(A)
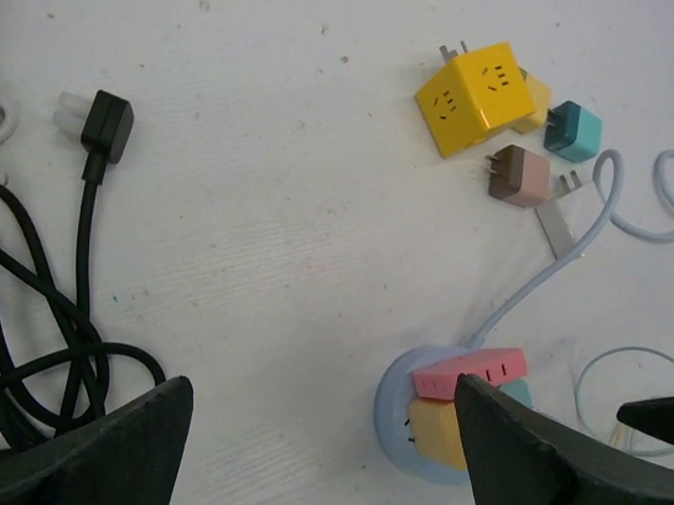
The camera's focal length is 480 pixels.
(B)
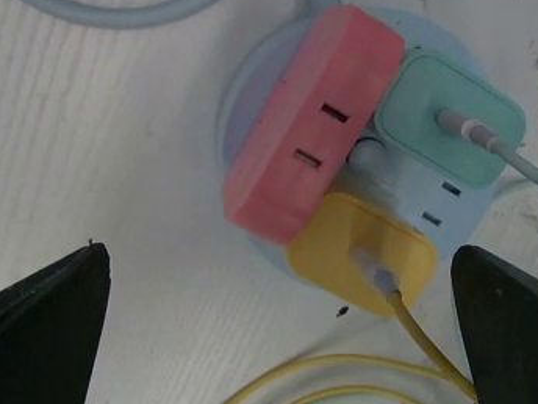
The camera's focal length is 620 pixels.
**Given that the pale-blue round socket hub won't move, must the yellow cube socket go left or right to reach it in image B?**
Right.

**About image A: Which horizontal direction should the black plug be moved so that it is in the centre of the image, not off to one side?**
Right.

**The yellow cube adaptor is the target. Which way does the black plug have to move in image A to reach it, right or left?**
Right.

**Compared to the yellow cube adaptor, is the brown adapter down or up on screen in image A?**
Down.

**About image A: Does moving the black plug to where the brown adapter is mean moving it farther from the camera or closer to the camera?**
Farther.

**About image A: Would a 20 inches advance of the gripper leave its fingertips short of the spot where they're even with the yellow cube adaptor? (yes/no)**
No.

